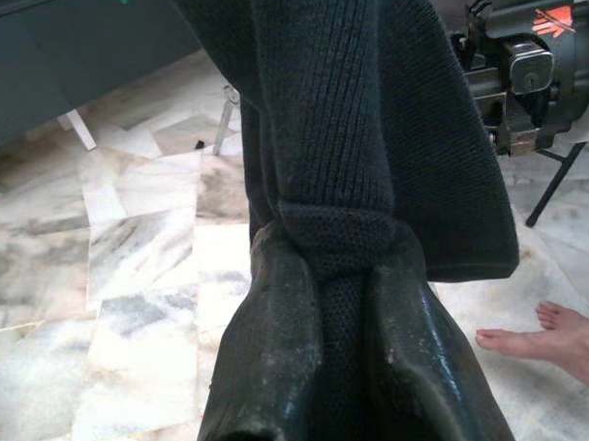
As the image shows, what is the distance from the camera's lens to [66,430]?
802 mm

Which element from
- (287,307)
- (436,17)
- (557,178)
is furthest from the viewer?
(557,178)

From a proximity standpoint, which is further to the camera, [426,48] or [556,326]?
[556,326]

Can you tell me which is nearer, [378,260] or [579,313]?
[378,260]

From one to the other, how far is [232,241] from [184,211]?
0.706ft

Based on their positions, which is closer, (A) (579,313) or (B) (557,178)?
(A) (579,313)

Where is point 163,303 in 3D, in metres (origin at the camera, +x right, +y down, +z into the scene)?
(-0.331, 0.210, 0.985)

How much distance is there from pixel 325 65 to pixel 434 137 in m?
0.04

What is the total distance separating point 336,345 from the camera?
0.07 meters

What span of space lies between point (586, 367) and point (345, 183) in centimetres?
77.4

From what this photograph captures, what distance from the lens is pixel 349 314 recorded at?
0.220 ft

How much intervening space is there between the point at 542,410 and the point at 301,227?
2.917 ft

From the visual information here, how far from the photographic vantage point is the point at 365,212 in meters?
0.07

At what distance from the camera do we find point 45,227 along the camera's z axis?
122.7 centimetres

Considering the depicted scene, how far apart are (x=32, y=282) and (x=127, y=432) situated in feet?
1.81

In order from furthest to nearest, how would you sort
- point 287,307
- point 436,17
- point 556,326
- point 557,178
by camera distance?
point 557,178, point 556,326, point 436,17, point 287,307

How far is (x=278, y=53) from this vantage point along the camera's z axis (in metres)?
0.07

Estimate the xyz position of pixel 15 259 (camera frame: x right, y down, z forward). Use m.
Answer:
(-0.818, 0.116, 1.147)

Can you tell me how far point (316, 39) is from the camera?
0.218ft

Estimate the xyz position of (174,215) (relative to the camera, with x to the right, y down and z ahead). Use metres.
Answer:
(-0.364, -0.016, 1.196)

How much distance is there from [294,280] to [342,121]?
2.9cm

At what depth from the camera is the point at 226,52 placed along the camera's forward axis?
0.283 ft

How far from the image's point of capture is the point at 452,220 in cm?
10.9
